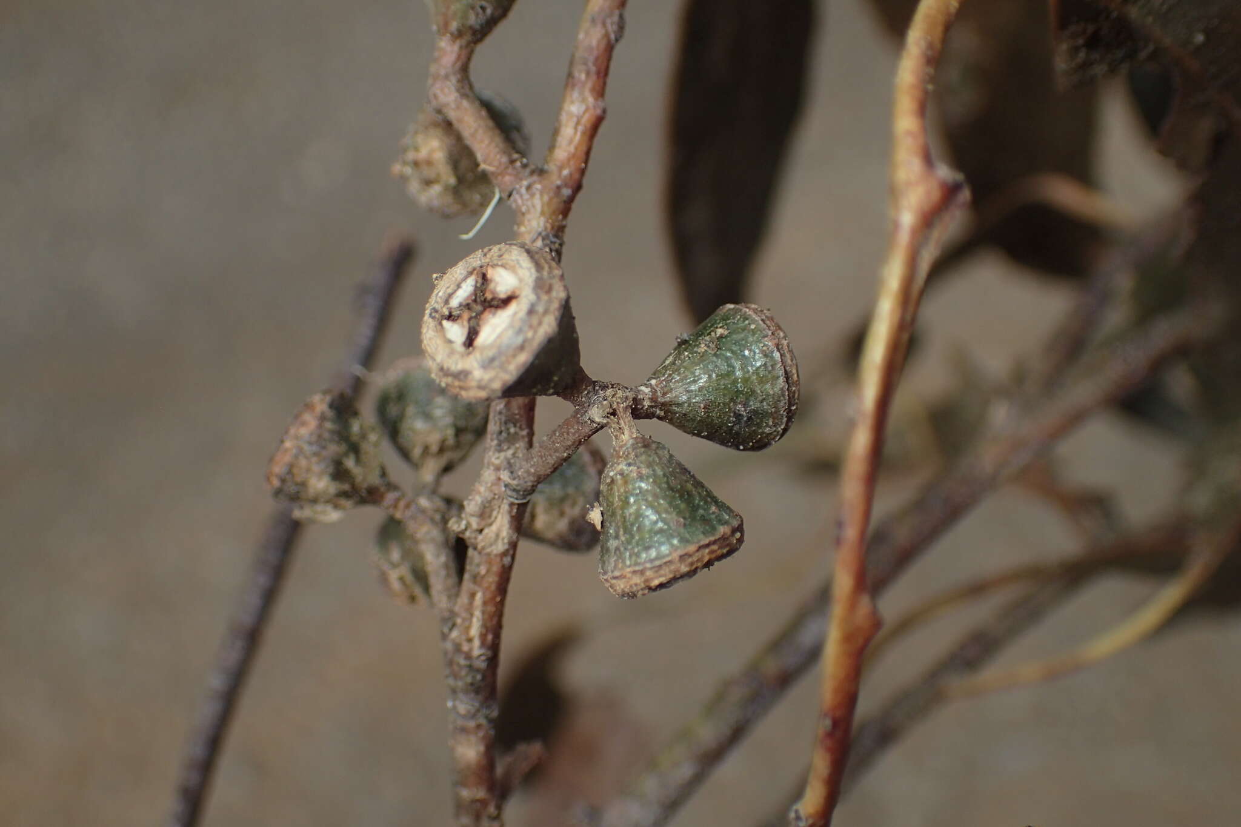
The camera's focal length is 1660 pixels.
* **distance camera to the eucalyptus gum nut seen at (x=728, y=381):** 9.8 centimetres
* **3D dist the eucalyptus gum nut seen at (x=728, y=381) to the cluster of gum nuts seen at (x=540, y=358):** 1.3 centimetres
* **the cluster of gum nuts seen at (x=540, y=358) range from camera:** 9.2 centimetres
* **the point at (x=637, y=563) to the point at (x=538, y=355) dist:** 1.4 centimetres
